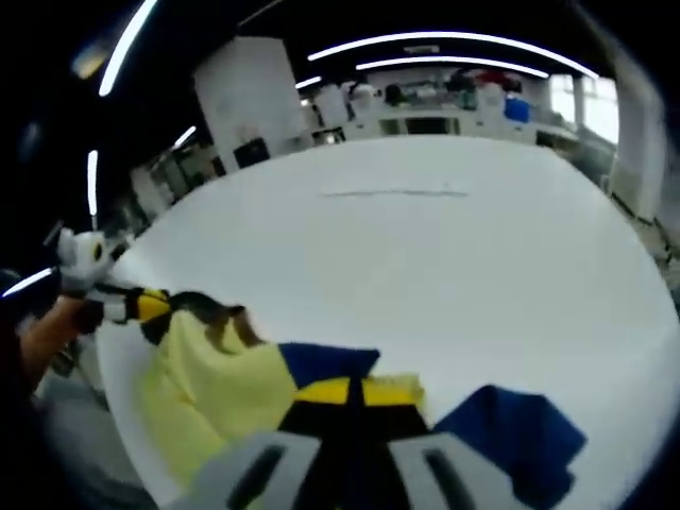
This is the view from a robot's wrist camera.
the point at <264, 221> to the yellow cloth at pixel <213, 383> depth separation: 28.0 cm
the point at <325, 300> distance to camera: 22.9 cm
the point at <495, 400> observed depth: 11.1 cm
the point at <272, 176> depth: 71.5 cm
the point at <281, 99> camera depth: 220.5 cm
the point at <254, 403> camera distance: 12.6 cm
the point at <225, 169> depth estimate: 250.9 cm
